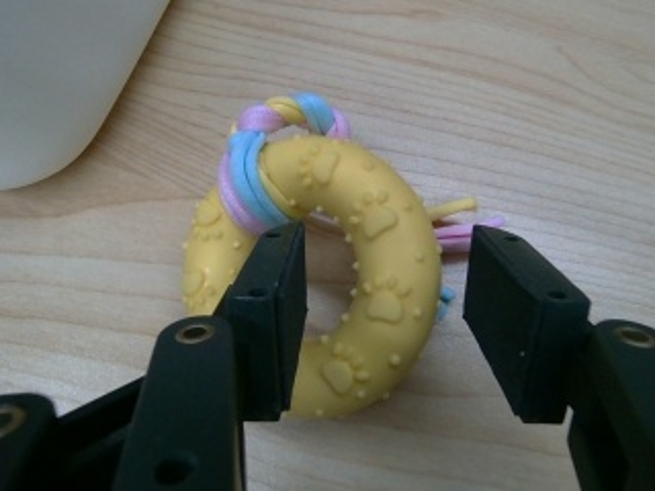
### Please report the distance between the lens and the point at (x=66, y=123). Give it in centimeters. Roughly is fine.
13 cm

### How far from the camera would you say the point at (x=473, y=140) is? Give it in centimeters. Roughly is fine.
15 cm

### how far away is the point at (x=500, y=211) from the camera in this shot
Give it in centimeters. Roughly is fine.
14 cm

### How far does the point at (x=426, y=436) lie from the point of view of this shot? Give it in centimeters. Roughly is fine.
12 cm

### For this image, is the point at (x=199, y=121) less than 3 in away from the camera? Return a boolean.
false

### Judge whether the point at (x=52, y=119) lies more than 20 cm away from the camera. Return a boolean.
false

